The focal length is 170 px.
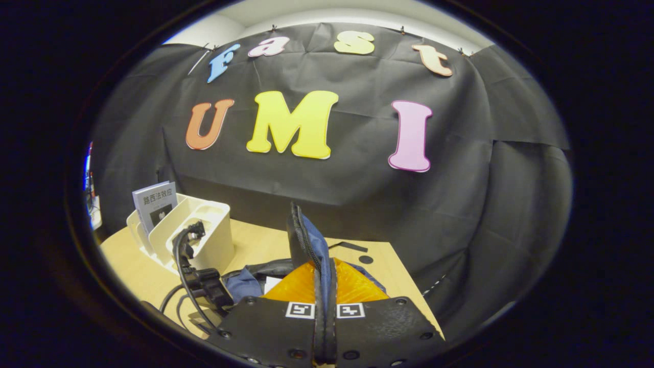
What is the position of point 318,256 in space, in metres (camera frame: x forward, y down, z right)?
(0.130, 0.053, -0.005)

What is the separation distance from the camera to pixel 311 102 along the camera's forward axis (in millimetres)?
539

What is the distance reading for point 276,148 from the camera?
61.0 cm

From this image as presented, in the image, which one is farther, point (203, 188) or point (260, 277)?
point (203, 188)

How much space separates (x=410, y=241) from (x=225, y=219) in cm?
68.8

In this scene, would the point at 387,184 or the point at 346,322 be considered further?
the point at 387,184

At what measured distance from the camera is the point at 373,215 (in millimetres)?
623

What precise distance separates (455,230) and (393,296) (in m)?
0.419

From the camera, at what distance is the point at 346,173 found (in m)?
0.580

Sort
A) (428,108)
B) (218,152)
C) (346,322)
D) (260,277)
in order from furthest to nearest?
1. (218,152)
2. (428,108)
3. (260,277)
4. (346,322)

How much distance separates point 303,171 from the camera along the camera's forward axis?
60.8cm

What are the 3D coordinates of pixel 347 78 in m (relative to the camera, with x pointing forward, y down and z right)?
(0.498, -0.546, 0.093)

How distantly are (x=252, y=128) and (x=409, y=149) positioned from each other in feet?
2.025

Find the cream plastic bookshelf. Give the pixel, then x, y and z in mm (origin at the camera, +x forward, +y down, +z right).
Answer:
[214, 244], at (332, 125, -266)

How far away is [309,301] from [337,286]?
24 mm

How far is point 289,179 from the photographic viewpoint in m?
0.622

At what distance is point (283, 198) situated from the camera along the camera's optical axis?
0.636 m

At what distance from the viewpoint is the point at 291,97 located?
1.788 ft
